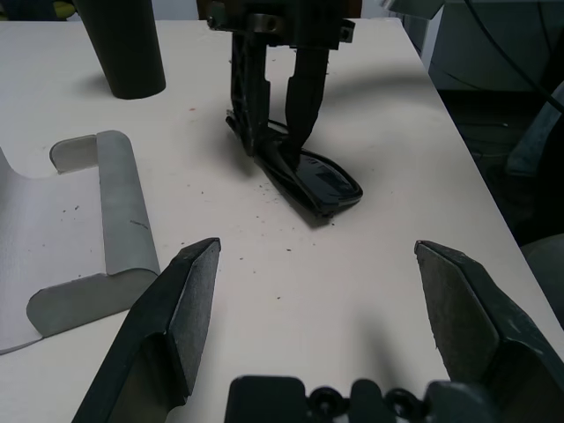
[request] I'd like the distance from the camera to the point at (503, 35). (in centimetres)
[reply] Approximately 184.0cm.
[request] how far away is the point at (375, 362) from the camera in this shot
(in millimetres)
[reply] Approximately 142mm.
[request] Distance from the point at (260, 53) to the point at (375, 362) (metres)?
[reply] Approximately 0.174m.
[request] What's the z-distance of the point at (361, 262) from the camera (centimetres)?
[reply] Approximately 18.5cm.
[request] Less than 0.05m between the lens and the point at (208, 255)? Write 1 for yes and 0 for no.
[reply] 0
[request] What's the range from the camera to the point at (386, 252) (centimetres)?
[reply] Approximately 18.9cm.
